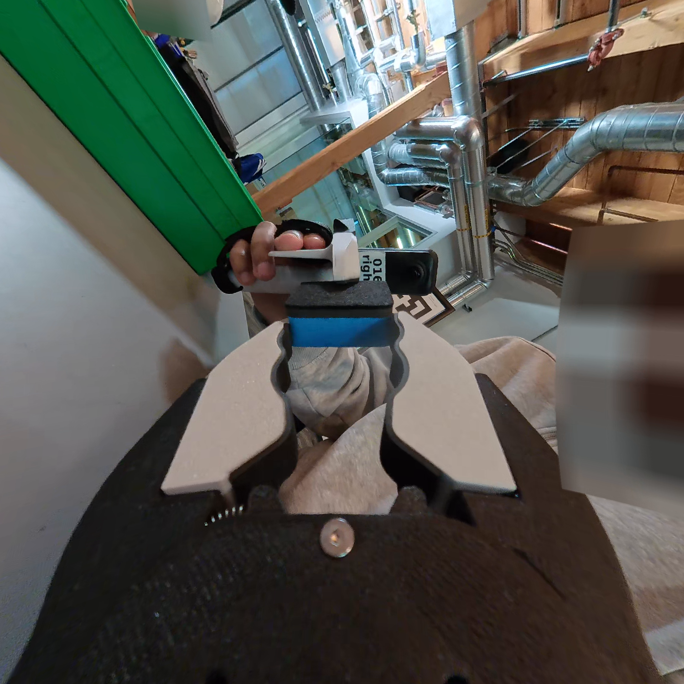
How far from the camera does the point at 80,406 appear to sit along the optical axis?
122 millimetres

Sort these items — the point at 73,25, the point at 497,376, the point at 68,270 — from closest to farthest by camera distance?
the point at 68,270, the point at 73,25, the point at 497,376

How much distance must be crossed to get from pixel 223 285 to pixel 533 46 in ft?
10.472

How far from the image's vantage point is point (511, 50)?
2.320 m

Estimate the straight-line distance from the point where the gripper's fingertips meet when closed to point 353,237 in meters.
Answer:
0.062

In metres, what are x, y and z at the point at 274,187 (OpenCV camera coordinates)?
(-0.612, -1.403, 2.614)

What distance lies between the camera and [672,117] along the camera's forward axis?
53.95 inches

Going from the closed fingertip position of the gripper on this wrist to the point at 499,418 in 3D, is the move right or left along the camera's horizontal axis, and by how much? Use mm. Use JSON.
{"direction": "right", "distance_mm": 44}

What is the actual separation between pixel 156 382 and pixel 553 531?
0.631 ft

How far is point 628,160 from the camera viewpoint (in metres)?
2.269

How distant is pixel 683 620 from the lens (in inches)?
7.73

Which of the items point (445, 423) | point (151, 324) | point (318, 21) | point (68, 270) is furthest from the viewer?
point (318, 21)

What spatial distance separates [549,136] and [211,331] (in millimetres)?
3735

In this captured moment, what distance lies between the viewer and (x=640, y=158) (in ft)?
7.194

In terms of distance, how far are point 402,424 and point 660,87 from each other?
325.7 cm

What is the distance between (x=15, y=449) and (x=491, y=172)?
10.314 ft

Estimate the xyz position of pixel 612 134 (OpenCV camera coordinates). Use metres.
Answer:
(1.502, -1.148, 1.591)

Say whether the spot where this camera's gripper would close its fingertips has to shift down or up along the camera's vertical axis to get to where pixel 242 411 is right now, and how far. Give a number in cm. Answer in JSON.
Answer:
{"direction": "down", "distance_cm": 2.9}

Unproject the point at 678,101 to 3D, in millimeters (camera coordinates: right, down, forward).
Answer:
(1650, -1179, 1408)

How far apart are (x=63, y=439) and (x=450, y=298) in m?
3.505

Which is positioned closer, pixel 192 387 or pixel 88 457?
pixel 192 387

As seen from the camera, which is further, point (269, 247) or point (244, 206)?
point (244, 206)

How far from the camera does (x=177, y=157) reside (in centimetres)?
28.1

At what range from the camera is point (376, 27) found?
3.376m

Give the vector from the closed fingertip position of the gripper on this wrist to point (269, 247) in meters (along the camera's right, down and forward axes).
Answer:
(-0.057, -0.067, 0.087)

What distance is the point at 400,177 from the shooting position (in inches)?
147.24
